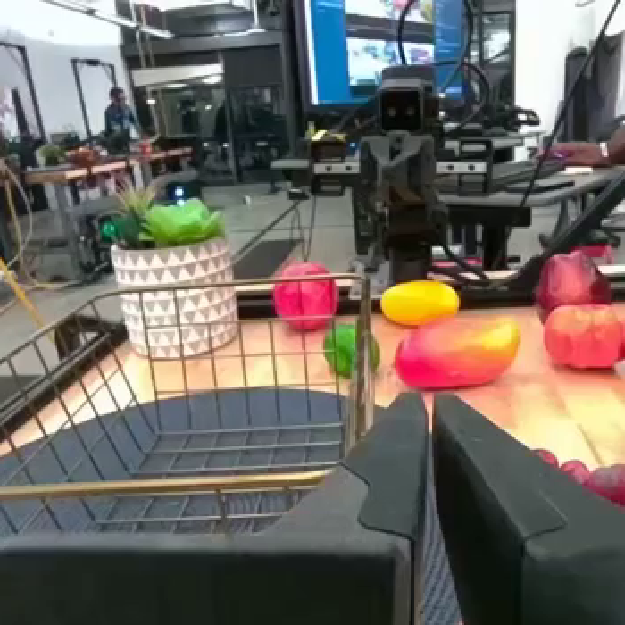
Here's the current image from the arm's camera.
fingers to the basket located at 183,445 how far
I estimate 402 millimeters.
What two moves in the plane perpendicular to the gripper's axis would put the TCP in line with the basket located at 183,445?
It's 165 millimeters to the left and 195 millimeters down in the gripper's frame.
